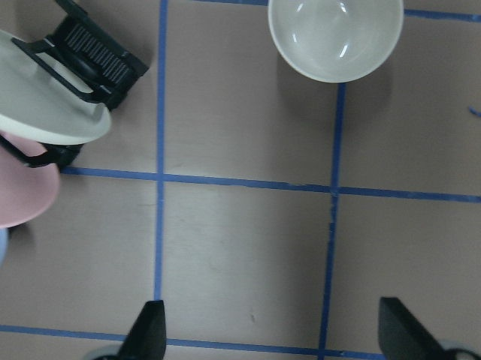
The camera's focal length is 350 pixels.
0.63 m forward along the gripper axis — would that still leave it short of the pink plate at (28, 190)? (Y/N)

N

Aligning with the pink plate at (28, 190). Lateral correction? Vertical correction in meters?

Left by 0.271 m; up by 0.017 m

